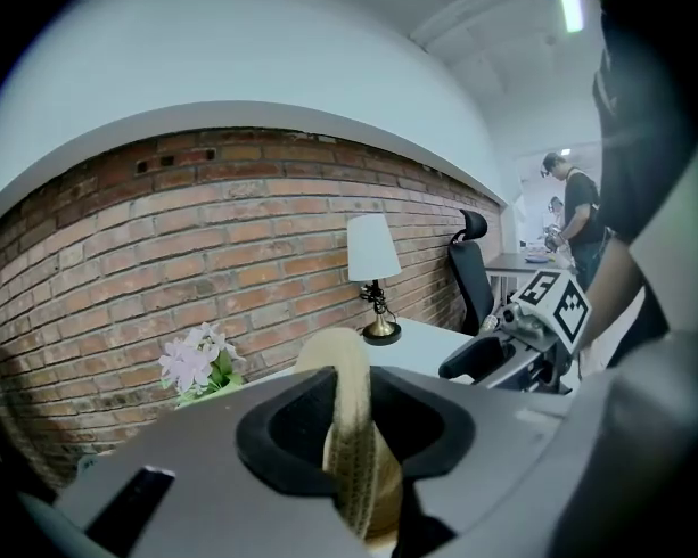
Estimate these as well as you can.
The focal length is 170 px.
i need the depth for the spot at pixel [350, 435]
That's 86 mm.
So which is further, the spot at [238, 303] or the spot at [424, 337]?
The spot at [424, 337] sits farther back.
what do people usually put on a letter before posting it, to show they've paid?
a postage stamp
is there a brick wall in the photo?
yes, there's a brick wall running along behind the table.
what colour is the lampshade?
the lampshade is white.
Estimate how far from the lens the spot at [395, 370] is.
Its depth is about 94 mm.
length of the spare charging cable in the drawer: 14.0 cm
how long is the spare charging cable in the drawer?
the spare charging cable is 14.0 cm long.
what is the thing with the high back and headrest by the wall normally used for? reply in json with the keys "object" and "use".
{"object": "office chair", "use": "sitting on, usually at a desk"}
